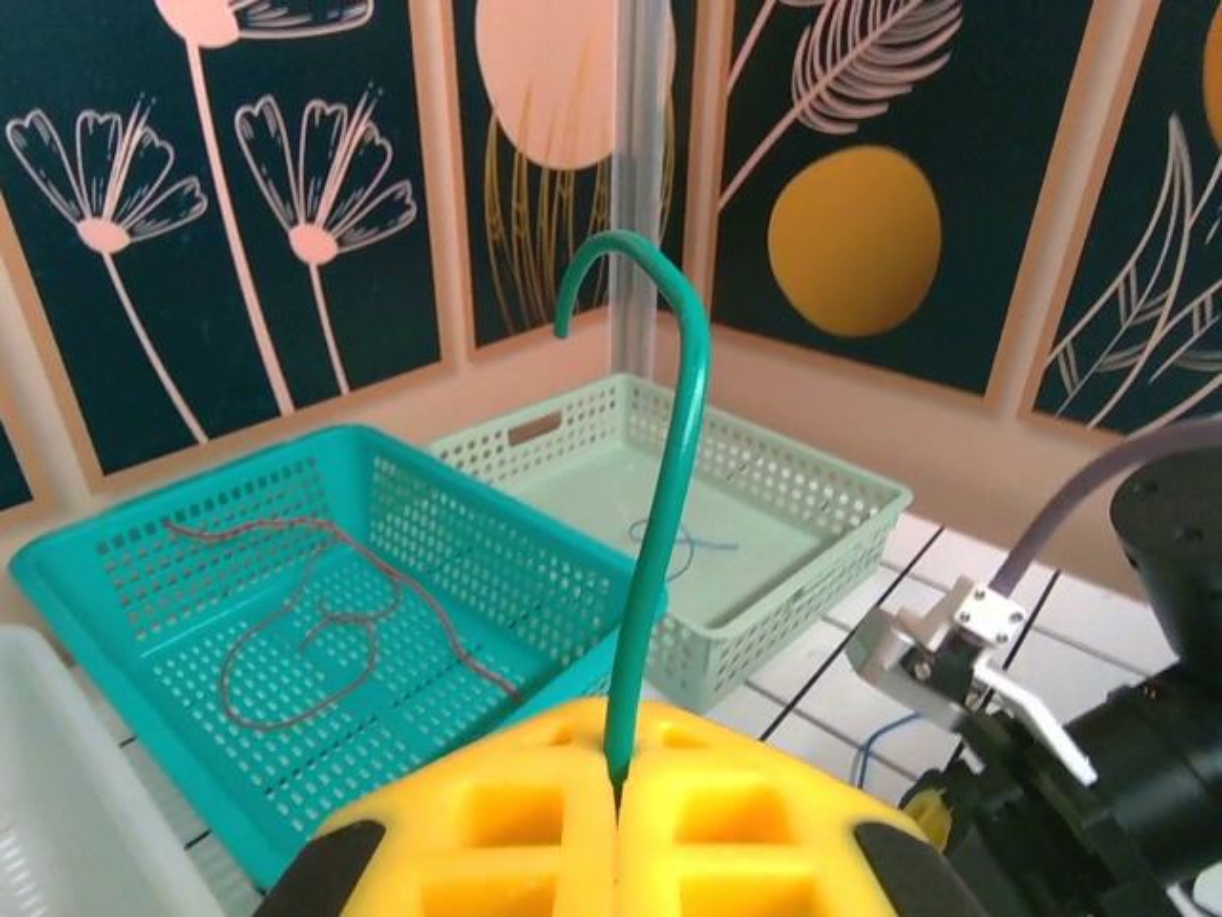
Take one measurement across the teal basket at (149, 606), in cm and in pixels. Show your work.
Actual span ≈ 25.9 cm
Edge pixels: (132, 726), (509, 497)
Span in the image = sqrt((509 - 132)^2 + (726 - 497)^2) = 441 px
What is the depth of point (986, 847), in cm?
25.0
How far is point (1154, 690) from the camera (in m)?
0.269
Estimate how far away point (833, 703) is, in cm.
51.4
